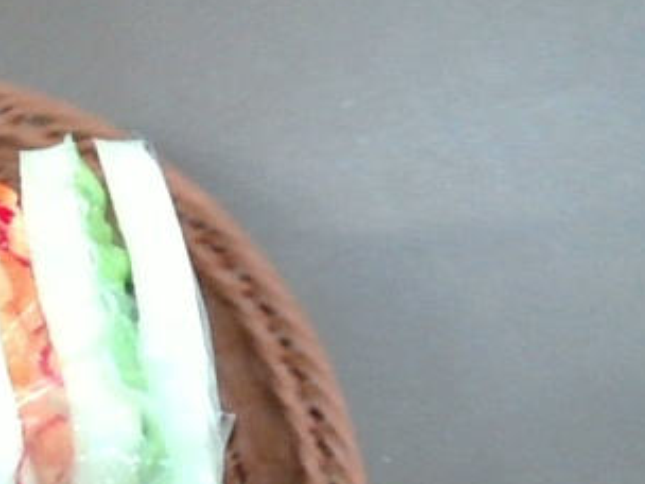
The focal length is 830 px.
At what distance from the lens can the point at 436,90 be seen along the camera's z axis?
31.0cm

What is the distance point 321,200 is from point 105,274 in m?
0.166

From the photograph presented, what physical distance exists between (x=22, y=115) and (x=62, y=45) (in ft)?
0.234

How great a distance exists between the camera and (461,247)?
30.6cm

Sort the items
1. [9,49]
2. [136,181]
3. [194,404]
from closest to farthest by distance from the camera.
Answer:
[194,404] < [136,181] < [9,49]

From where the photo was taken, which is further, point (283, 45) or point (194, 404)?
point (283, 45)

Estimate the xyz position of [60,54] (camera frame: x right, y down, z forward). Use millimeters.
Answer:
(-96, -69, 298)

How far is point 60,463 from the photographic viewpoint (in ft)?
0.394

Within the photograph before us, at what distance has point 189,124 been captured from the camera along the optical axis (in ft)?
0.985

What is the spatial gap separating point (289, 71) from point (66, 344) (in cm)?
19.5

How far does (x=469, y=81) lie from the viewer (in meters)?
0.312

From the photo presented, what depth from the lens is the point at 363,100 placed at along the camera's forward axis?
0.308m

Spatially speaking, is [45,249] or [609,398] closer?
[45,249]

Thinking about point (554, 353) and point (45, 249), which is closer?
point (45, 249)

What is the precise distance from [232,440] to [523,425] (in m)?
0.105

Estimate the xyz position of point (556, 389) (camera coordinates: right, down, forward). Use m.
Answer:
(0.082, 0.053, 0.305)

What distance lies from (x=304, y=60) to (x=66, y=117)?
0.330ft

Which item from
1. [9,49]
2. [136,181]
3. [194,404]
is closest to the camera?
[194,404]

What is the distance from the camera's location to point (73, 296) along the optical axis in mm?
135

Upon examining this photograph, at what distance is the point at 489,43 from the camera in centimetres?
31.4

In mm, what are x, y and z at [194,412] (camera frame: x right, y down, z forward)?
(-21, 28, 132)

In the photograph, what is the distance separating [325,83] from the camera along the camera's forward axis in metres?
0.307

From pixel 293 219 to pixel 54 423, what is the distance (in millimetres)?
184
